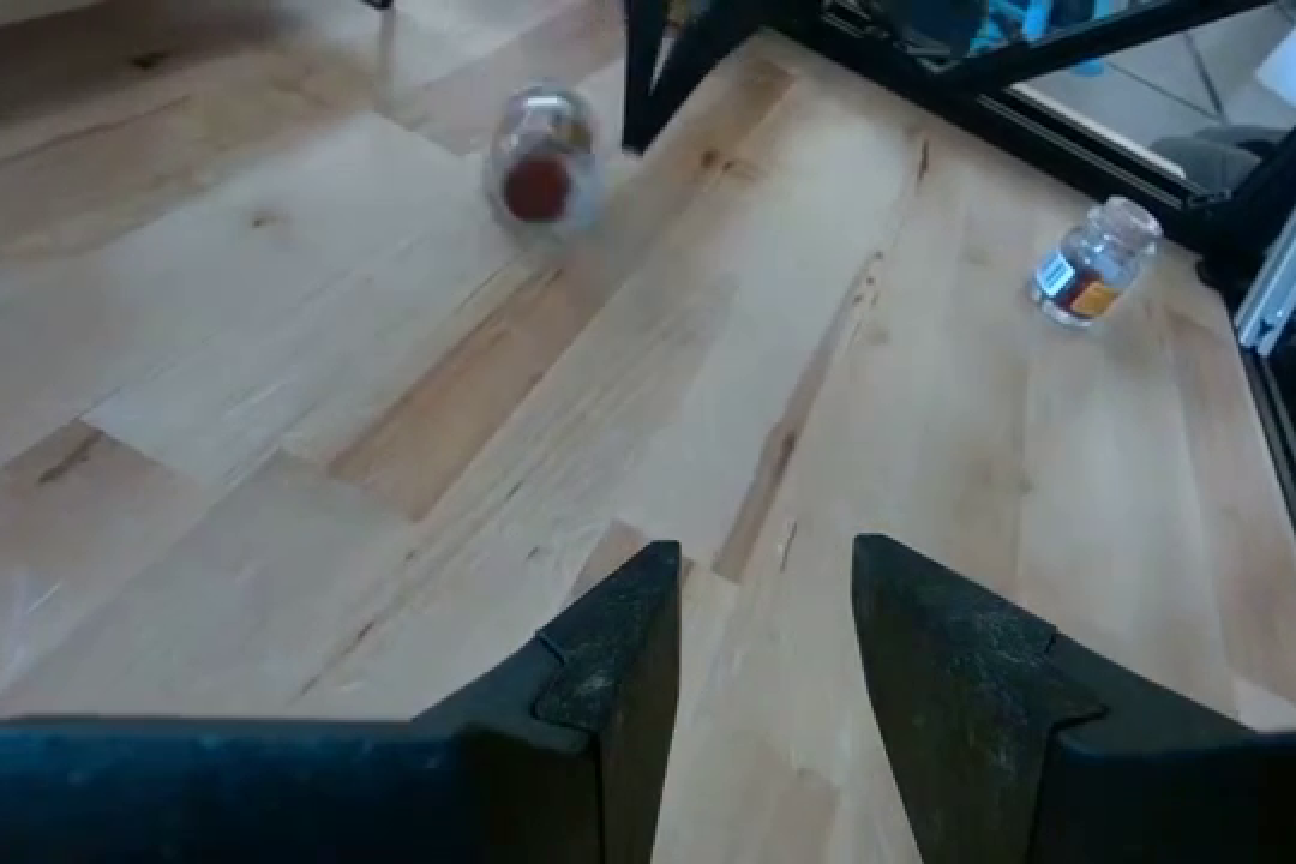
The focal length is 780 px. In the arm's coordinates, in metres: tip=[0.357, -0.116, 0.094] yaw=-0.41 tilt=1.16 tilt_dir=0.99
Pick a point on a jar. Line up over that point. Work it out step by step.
Jar: pixel (1090, 272)
Spot straight below the gripper: (575, 809)
Gap right in the image ~ 0.230 m
Gap up in the image ~ 0.272 m
Image right, in the arm's axes = (cos(yaw), sin(yaw)) = (cos(-0.41), sin(-0.41)) = (0.917, -0.399)
Image up, in the arm's axes = (-sin(yaw), cos(yaw)) = (0.399, 0.917)
Move = gap right * image right + gap up * image up = 0.230 * (0.917, -0.399) + 0.272 * (0.399, 0.917) = (0.319, 0.158) m
Target = tip + move = (0.357, -0.116) + (0.319, 0.158) = (0.676, 0.042) m
Distance to move = sqrt(0.319**2 + 0.158**2) = 0.356 m
Lined up to begin with (within 0.02 m)? 0.356 >= 0.02, so no
